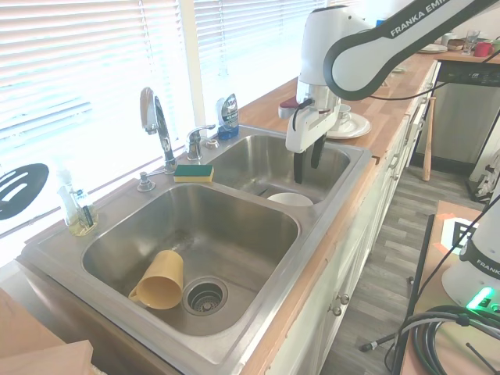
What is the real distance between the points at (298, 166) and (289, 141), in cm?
8.9
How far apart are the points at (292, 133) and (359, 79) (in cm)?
17.1
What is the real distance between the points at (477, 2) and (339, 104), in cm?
33.2
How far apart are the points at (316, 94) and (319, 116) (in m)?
0.050
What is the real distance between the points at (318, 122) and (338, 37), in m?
0.170
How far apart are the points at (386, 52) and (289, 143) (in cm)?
23.5
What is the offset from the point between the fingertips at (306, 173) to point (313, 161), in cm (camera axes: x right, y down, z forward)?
2.1, -3.2, 2.0
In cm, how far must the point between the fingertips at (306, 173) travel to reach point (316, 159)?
4.7
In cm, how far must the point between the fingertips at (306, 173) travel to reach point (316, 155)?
5.4
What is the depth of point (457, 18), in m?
0.410
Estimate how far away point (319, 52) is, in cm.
56.8
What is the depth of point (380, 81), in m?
0.478
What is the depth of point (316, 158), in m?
0.764
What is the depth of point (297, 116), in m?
0.593
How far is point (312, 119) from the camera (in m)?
0.621
